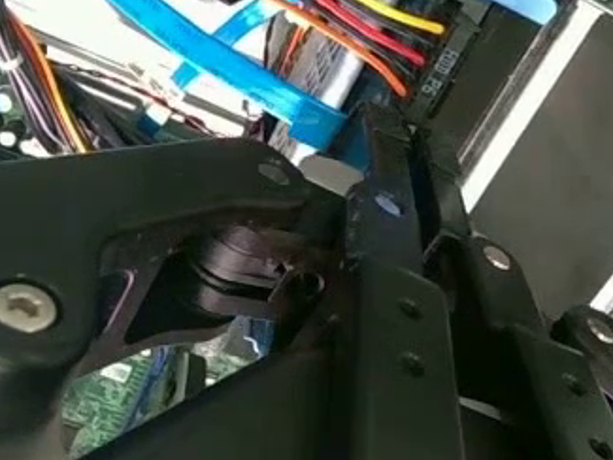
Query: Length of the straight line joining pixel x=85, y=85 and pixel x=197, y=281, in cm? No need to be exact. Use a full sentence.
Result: In the real scene, pixel x=85, y=85 and pixel x=197, y=281 are separated by 17 centimetres, point to point.
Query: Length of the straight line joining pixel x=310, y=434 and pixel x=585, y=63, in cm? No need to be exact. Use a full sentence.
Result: In the real scene, pixel x=310, y=434 and pixel x=585, y=63 are separated by 23 centimetres, point to point.
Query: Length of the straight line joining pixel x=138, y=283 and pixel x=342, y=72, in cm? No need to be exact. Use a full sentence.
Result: In the real scene, pixel x=138, y=283 and pixel x=342, y=72 are separated by 9 centimetres, point to point.
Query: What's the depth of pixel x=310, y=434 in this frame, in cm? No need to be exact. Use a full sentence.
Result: From the viewpoint of this photo, pixel x=310, y=434 is 8 centimetres away.
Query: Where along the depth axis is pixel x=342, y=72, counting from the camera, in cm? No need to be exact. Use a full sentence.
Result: The range from the camera to pixel x=342, y=72 is 17 centimetres.
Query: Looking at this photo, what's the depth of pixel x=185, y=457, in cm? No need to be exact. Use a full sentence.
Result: In camera coordinates, pixel x=185, y=457 has a depth of 7 centimetres.
